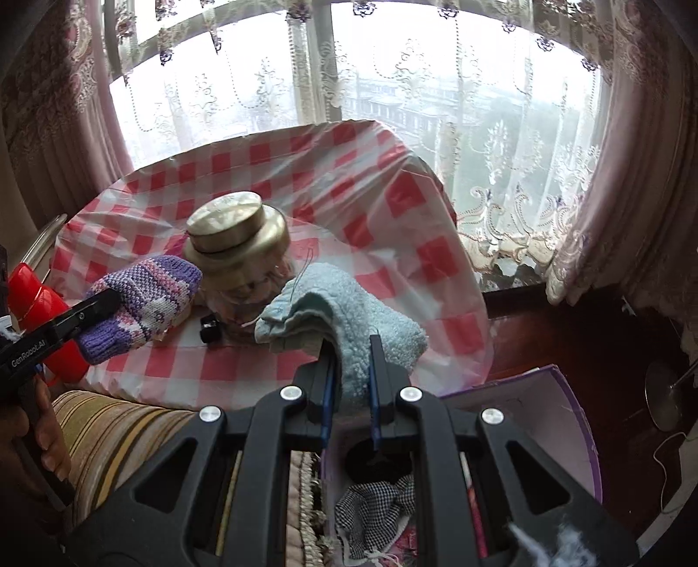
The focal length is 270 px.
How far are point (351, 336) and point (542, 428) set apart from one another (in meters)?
0.38

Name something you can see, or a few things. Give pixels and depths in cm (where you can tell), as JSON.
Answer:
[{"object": "striped cushion", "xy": [114, 432]}, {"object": "purple box", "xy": [576, 428]}, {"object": "light blue fleece cloth", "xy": [349, 313], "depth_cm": 10.8}]

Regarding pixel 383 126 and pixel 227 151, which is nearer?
pixel 383 126

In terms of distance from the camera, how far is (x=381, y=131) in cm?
52.7

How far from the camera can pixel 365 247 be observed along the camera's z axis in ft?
1.48

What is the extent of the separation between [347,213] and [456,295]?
238mm

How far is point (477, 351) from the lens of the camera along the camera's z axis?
31.5cm

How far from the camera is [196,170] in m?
0.61

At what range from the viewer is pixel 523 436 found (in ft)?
0.18

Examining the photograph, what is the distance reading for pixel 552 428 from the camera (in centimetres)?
24.6

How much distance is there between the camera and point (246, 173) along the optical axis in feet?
2.02

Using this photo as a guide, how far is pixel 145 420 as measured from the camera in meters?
0.20

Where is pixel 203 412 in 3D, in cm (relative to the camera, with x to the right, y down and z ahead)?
(-4.6, 4.3, 6.5)

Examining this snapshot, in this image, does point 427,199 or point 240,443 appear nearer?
point 240,443

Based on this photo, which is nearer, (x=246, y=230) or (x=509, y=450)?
(x=509, y=450)

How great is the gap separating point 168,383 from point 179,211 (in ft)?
1.61

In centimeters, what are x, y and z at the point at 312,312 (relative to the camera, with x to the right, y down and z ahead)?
(-1.6, 1.6, 10.7)

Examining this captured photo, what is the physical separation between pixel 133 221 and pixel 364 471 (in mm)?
756
